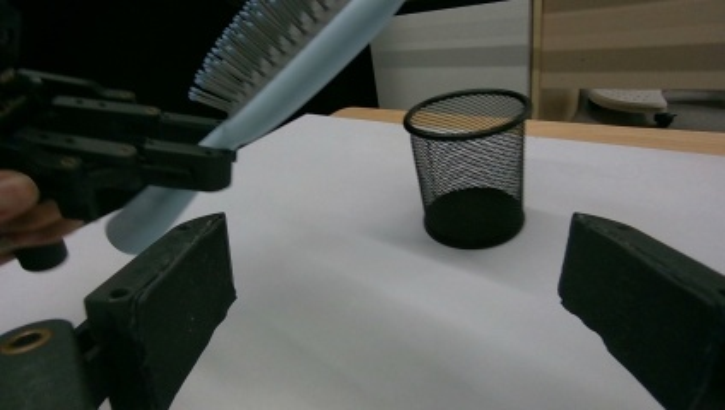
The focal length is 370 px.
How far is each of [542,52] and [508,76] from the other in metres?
0.136

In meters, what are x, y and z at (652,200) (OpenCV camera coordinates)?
(0.228, -0.003, 0.290)

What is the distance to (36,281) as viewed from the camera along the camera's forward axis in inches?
14.93

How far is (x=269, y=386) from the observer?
0.728 feet

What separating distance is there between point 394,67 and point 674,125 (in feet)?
3.962

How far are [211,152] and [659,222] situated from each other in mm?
306

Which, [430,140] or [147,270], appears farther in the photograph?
[430,140]

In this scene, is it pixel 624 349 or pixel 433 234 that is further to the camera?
pixel 433 234

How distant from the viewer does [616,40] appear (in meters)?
1.172

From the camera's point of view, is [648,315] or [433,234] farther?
[433,234]

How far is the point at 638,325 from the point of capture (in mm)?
74

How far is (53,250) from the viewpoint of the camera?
23.4cm

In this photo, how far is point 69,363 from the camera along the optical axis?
5.0 cm

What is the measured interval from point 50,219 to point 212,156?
106 mm

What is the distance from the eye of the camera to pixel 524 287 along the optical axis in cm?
24.5

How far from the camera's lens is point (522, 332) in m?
0.218

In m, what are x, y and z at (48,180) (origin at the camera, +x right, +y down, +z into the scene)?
(-0.142, -0.011, 0.168)
